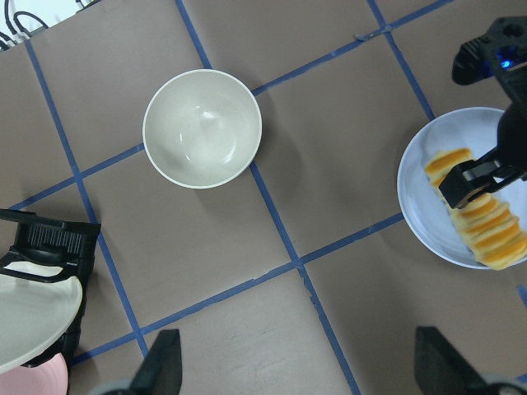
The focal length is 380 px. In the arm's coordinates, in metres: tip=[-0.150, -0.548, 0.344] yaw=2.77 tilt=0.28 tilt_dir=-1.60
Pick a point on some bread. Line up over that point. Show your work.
Bread: pixel (486, 224)
Spot straight below the gripper: (304, 280)
Error right in the picture ≈ 0.211 m
Error up in the picture ≈ 0.064 m
Picture right, in the arm's axes = (cos(yaw), sin(yaw)) = (cos(2.77), sin(2.77)) = (-0.932, 0.363)
Picture up, in the arm's axes = (-sin(yaw), cos(yaw)) = (-0.363, -0.932)
Move = error right × picture right + error up × picture up = 0.211 × (-0.932, 0.363) + 0.064 × (-0.363, -0.932) = (-0.220, 0.017) m
Goal = tip + move = (-0.150, -0.548) + (-0.220, 0.017) = (-0.370, -0.531) m
Length of the move = √((-0.220)² + 0.017²) = 0.221 m
Already lined up (within 0.02 m)? 0.221 ≥ 0.02, so no
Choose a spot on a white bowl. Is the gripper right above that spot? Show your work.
White bowl: pixel (202, 123)
Spot straight below the gripper: (304, 280)
Error right in the picture ≈ -0.133 m
Error up in the picture ≈ 0.218 m
Picture right, in the arm's axes = (cos(yaw), sin(yaw)) = (cos(2.77), sin(2.77)) = (-0.932, 0.363)
Picture up, in the arm's axes = (-sin(yaw), cos(yaw)) = (-0.363, -0.932)
Move = error right × picture right + error up × picture up = -0.133 × (-0.932, 0.363) + 0.218 × (-0.363, -0.932) = (0.045, -0.251) m
Goal = tip + move = (-0.150, -0.548) + (0.045, -0.251) = (-0.105, -0.799) m
Length of the move = √(0.045² + (-0.251)²) = 0.255 m
Lined up (within 0.02 m)? 0.255 ≥ 0.02, so no
